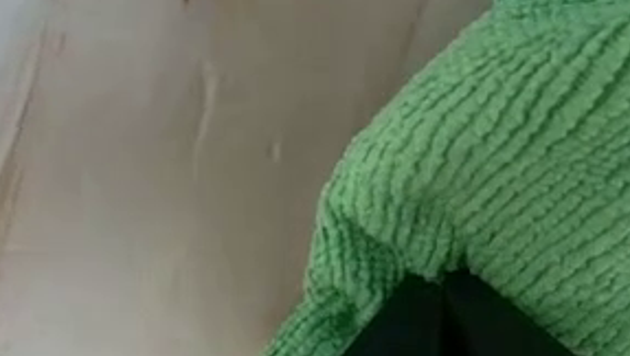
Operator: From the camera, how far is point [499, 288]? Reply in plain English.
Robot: Roughly 99 mm.
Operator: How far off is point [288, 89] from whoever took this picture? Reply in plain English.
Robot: 102 mm, roughly.
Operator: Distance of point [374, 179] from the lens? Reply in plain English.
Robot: It's about 96 mm away.
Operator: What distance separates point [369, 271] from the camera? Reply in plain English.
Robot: Somewhere near 101 mm.
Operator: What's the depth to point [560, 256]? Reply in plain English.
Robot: Point [560, 256] sits about 92 mm away.
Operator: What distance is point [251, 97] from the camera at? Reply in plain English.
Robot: Around 103 mm.
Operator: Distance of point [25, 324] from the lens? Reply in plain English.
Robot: That's 109 mm.
